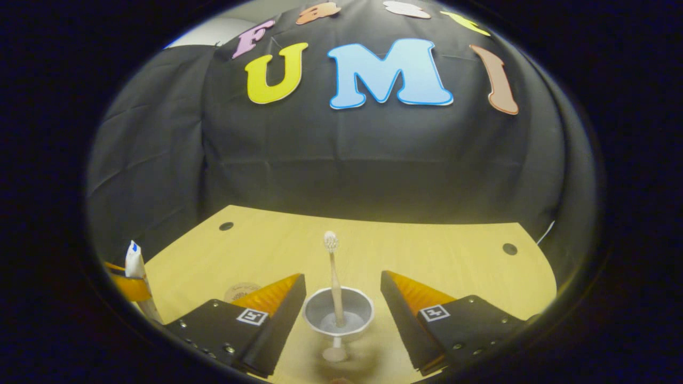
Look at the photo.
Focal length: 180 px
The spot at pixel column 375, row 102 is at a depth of 39.9 cm.
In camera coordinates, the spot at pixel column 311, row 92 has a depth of 44.2 cm.
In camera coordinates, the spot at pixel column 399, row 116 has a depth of 39.4 cm.
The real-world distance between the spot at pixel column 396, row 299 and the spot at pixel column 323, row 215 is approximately 49.3 cm.
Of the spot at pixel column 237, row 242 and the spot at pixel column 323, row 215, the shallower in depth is the spot at pixel column 237, row 242.
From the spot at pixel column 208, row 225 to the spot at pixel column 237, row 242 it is 20.0 cm.
